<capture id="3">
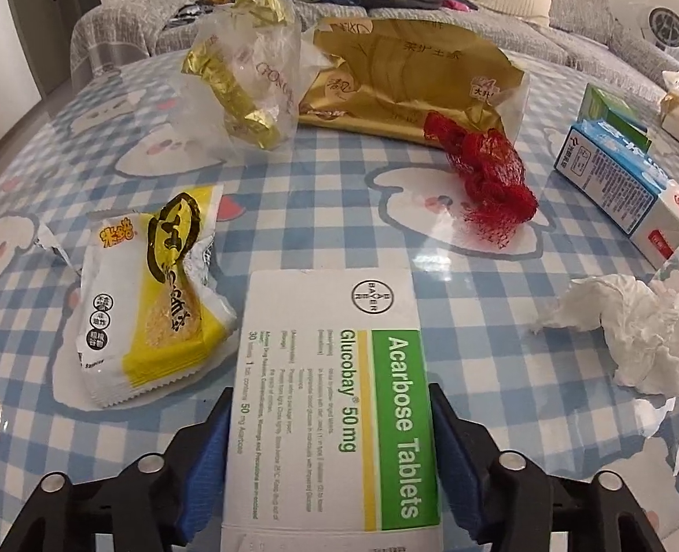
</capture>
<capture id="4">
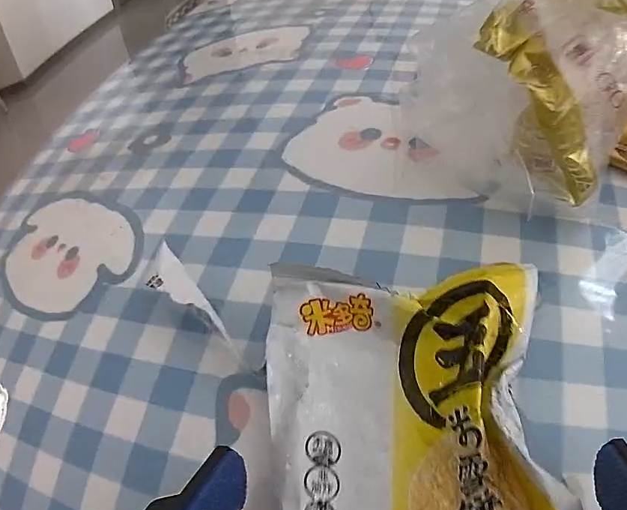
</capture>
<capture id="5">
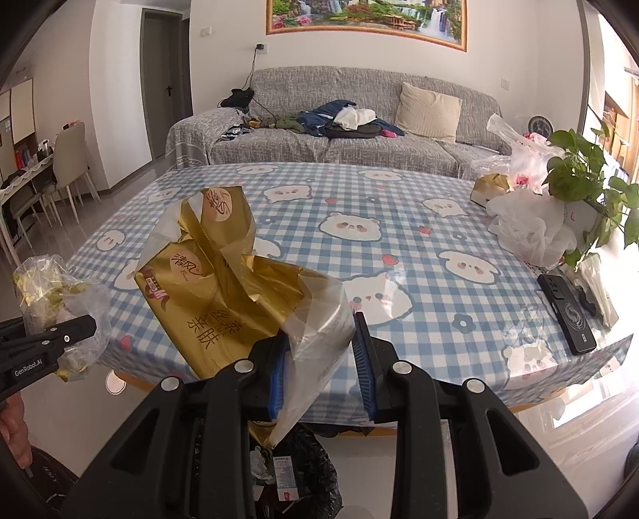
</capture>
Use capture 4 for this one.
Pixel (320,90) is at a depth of 26.1 cm.
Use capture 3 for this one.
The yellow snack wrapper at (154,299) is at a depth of 14.3 cm.
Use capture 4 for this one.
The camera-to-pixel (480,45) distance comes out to 12.8 cm.
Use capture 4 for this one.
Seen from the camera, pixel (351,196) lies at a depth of 19.4 cm.
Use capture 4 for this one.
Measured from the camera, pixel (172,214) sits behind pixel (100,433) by 6.6 cm.
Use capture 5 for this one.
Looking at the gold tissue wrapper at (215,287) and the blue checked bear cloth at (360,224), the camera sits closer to the gold tissue wrapper.
